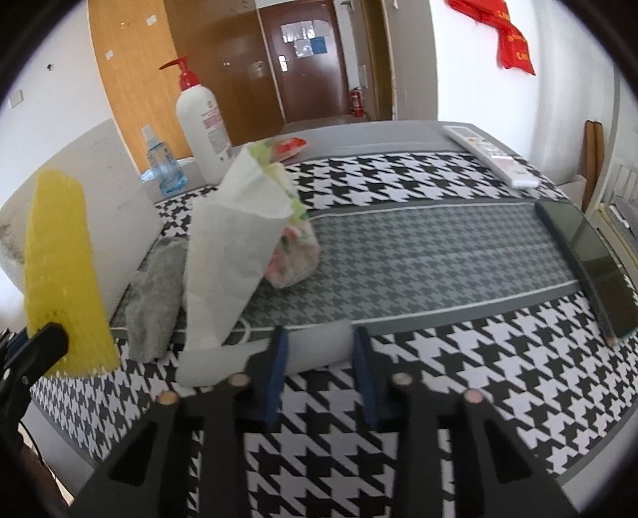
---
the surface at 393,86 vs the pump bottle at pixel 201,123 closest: the pump bottle at pixel 201,123
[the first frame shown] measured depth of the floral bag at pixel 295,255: 14 cm
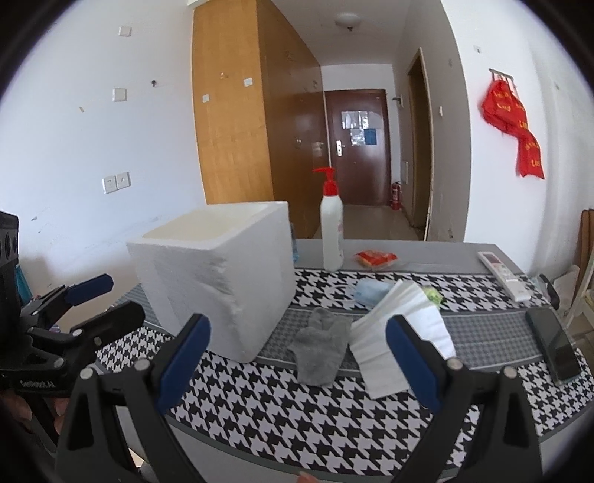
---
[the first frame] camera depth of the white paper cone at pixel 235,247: 12 cm
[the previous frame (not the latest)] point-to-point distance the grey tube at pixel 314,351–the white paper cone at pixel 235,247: 7 cm
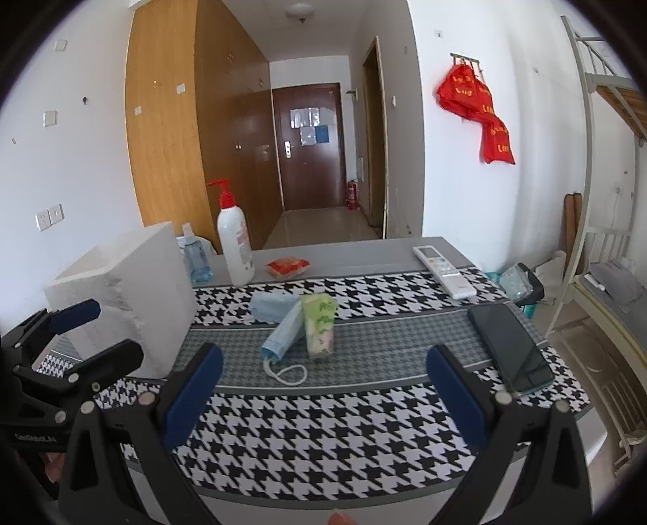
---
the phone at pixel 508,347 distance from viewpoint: 24 cm
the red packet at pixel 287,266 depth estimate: 45 cm
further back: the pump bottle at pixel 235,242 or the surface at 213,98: the surface at 213,98
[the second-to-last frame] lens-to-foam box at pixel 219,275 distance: 20 cm
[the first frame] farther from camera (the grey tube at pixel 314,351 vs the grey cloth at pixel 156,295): the grey cloth
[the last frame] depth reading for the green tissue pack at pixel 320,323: 28 cm
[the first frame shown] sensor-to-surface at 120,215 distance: 19 cm
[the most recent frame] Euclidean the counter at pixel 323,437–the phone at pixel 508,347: 24 cm
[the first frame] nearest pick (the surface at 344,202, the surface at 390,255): the surface at 390,255
